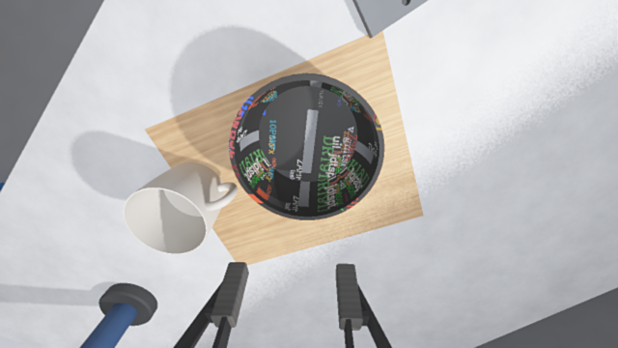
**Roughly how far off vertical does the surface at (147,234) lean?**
1 degree

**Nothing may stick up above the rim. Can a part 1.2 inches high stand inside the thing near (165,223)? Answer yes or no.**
Yes

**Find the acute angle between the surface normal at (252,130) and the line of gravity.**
71 degrees

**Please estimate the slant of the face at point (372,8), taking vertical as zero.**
90 degrees

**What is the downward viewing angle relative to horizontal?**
64 degrees

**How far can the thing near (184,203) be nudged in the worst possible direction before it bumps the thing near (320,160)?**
0.9 inches

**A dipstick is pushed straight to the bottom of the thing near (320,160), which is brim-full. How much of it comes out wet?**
2.5 inches

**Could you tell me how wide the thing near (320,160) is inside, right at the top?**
5.6 inches

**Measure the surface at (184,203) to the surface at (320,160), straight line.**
7.7 inches

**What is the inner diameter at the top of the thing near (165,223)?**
3.4 inches

